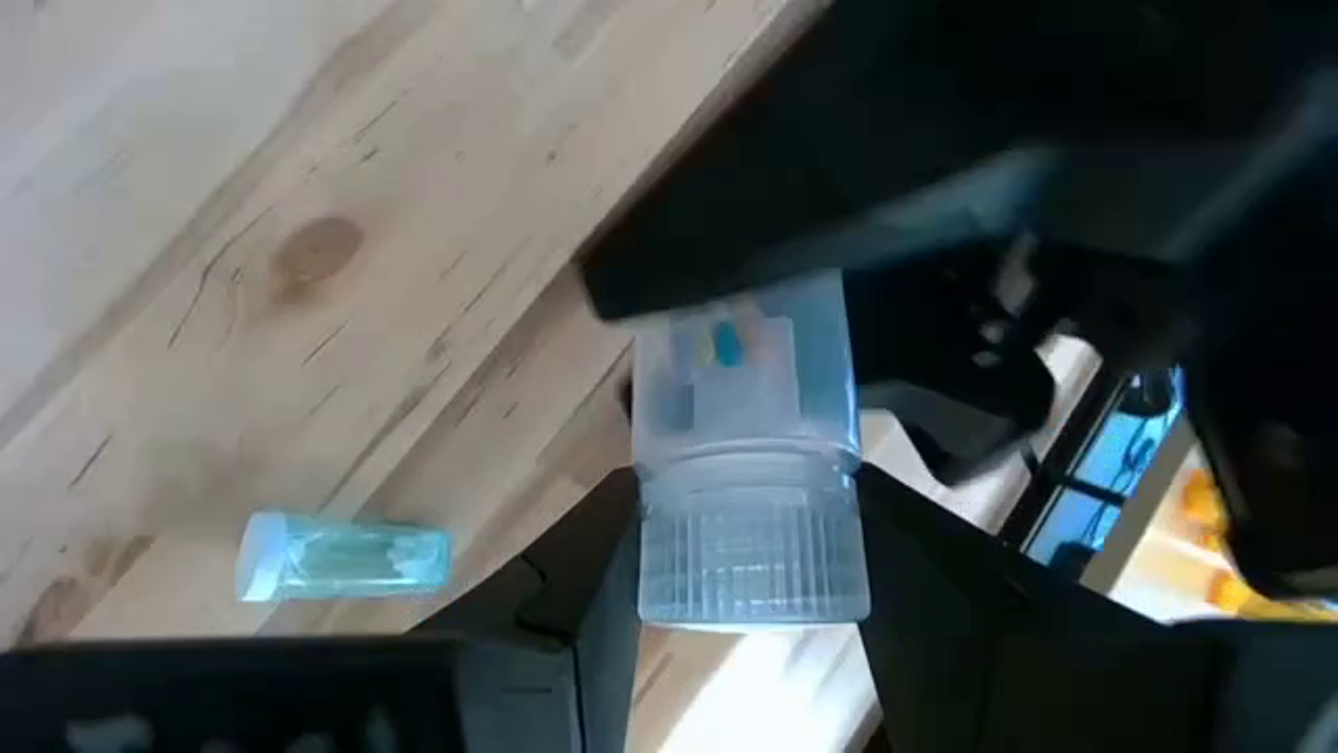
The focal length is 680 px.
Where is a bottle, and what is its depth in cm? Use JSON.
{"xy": [745, 429], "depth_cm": 9.1}
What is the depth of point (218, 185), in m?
0.191
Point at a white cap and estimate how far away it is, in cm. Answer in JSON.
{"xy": [262, 555], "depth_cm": 20.1}
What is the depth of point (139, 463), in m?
0.196
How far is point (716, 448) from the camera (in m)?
0.090
